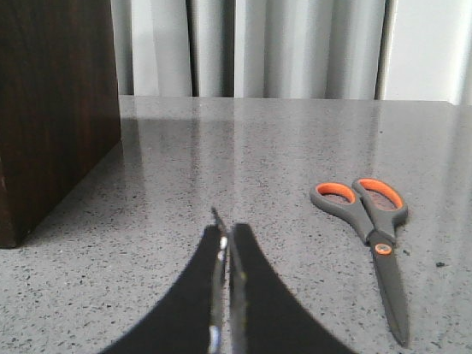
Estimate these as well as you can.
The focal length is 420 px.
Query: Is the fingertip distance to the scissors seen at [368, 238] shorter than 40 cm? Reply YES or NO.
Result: YES
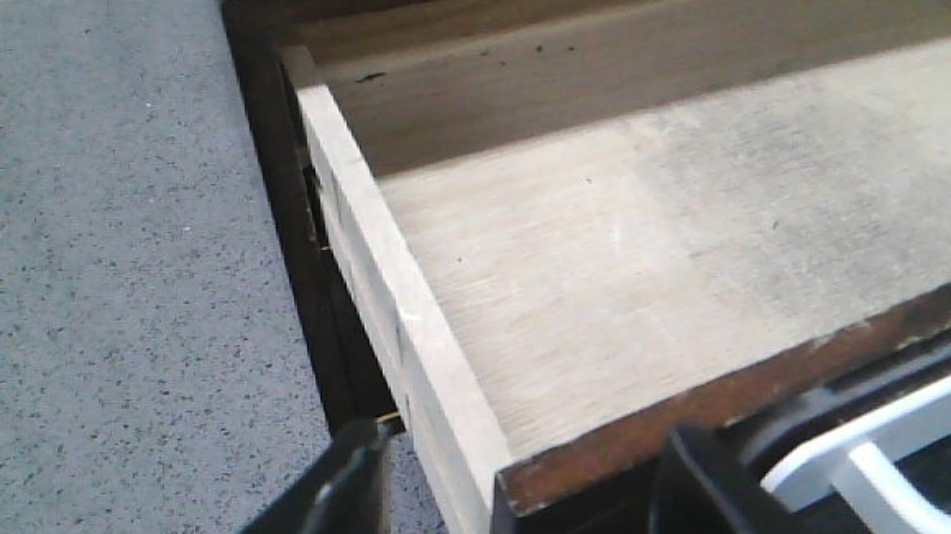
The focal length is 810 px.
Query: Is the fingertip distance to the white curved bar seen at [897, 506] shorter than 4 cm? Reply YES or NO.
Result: NO
